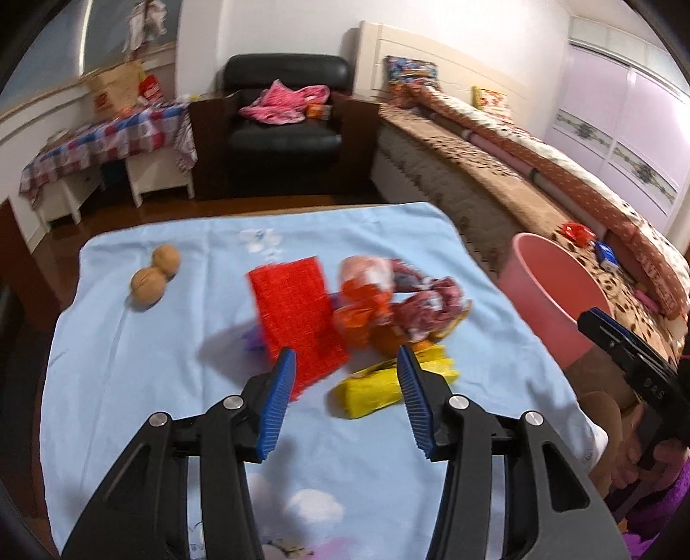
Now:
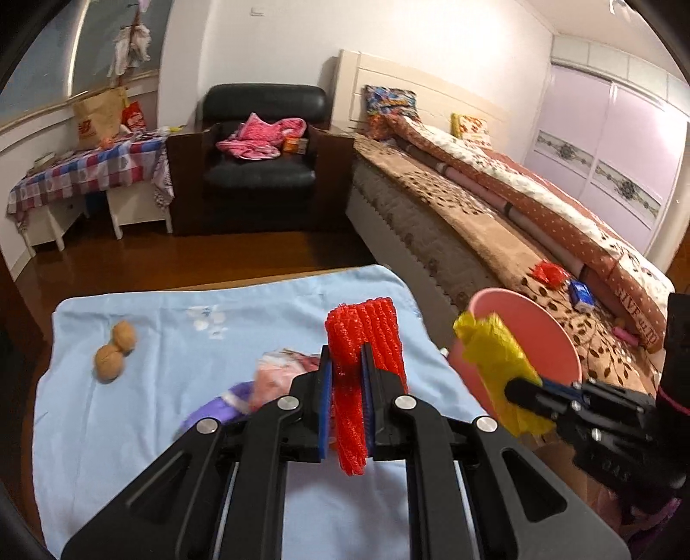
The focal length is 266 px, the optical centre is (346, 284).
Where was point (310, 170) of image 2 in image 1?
[336, 134]
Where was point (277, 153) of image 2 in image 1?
[302, 118]
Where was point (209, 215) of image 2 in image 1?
[233, 178]
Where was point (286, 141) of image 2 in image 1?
[310, 107]
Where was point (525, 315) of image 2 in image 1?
[560, 263]
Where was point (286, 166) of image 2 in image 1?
[311, 130]
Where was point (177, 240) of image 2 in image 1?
[199, 205]
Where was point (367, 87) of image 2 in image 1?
[388, 58]
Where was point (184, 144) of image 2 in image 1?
[207, 109]
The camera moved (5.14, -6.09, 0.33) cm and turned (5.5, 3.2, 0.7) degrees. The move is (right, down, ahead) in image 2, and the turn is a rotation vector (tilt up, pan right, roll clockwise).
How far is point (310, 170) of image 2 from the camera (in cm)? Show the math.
Match in image 1: (336, 134)
Lens distortion: too large to triangulate
Depth ≈ 121.2 cm
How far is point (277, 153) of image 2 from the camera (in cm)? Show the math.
Match in image 1: (302, 118)
Lens distortion: too large to triangulate
Depth ≈ 122.5 cm
